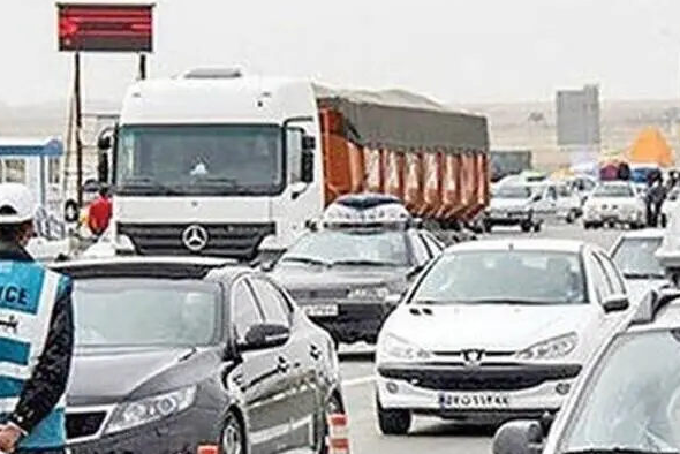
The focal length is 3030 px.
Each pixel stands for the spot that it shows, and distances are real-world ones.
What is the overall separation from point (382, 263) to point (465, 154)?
26358 mm

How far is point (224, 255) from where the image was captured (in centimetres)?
4031

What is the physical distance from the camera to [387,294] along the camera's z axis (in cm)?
3368

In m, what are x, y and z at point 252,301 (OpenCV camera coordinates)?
(-0.55, 0.47, 19.25)

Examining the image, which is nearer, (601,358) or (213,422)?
(601,358)

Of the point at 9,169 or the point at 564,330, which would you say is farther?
the point at 9,169

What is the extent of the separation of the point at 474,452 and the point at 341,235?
12.4 metres

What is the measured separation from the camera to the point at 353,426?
26.2 meters

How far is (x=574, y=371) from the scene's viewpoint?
2419cm

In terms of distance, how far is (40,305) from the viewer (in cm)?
1193

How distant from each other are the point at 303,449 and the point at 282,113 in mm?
21967

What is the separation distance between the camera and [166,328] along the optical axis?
18.4 m

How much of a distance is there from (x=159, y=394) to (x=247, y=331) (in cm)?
127

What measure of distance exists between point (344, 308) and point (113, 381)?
648 inches

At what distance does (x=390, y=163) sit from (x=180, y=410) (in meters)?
34.4

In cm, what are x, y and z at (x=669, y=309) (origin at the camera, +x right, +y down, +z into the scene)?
(125, 31, 1147)

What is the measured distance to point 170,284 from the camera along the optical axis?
1886 centimetres

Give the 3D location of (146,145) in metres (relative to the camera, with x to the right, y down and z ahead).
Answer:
(-2.59, -1.09, 40.85)

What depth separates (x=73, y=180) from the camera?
76517mm

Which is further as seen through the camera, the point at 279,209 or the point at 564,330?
the point at 279,209

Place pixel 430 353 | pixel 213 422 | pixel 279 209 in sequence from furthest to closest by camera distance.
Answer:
pixel 279 209 > pixel 430 353 > pixel 213 422

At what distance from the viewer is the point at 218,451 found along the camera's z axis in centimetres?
1572

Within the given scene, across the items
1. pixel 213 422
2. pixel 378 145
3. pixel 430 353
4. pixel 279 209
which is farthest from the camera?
pixel 378 145
